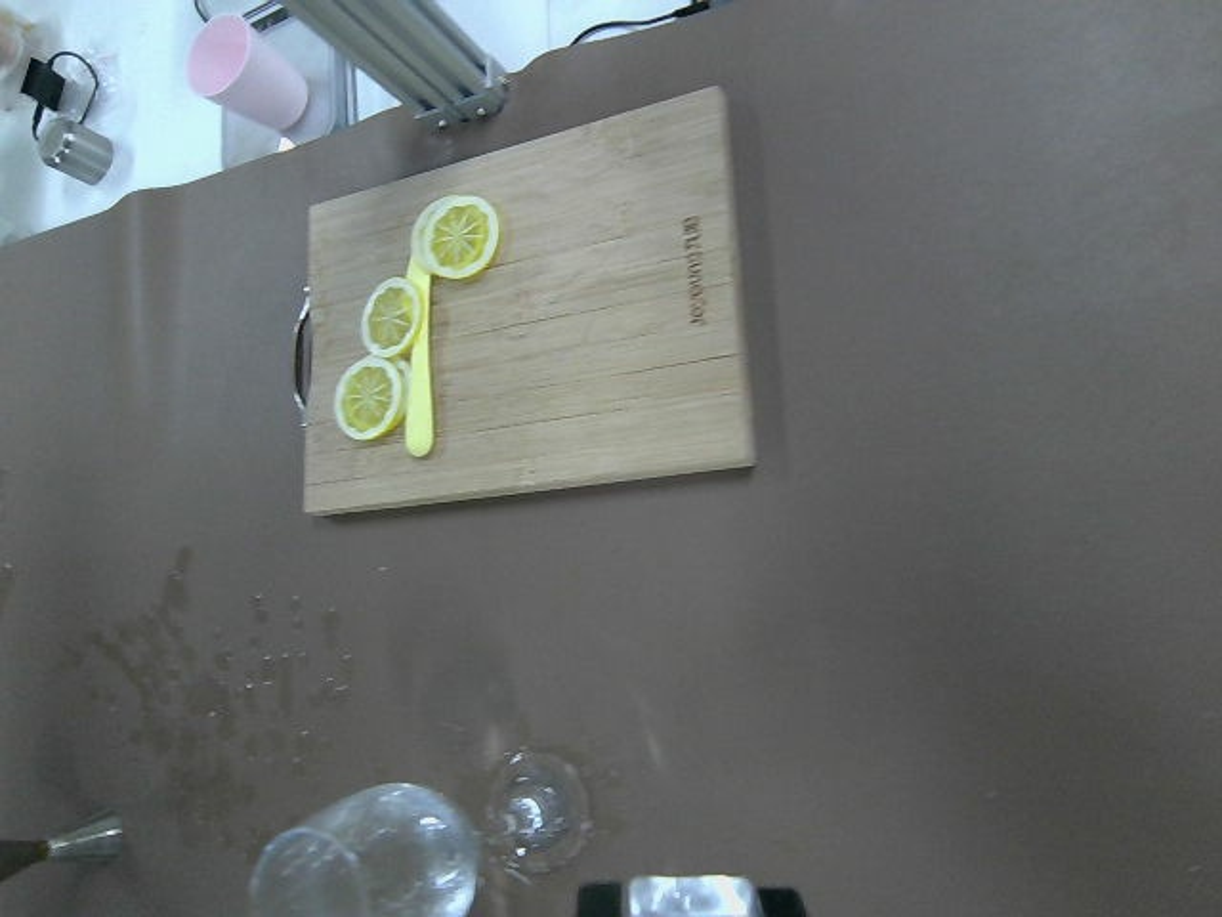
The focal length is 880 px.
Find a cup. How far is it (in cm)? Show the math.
Pixel: (235, 67)
Endpoints: (221, 104), (274, 49)
Span in pixels = √((274 − 221)² + (104 − 49)²) = 76 px
Real span ≈ 6.6 cm
Distance from the camera = focal length × real span / span in pixels = 880 × 6.6 / 76 = 76.4 cm
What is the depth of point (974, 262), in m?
0.480
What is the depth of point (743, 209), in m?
0.541
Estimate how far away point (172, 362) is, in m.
0.738
